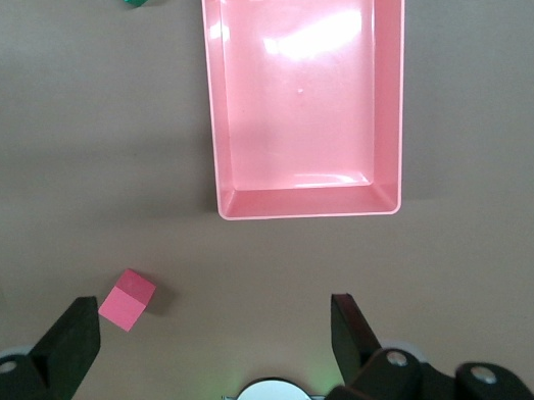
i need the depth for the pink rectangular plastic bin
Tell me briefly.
0.594 m or so.
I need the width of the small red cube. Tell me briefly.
Approximately 0.061 m.
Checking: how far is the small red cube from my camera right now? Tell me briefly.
Close to 0.628 m.
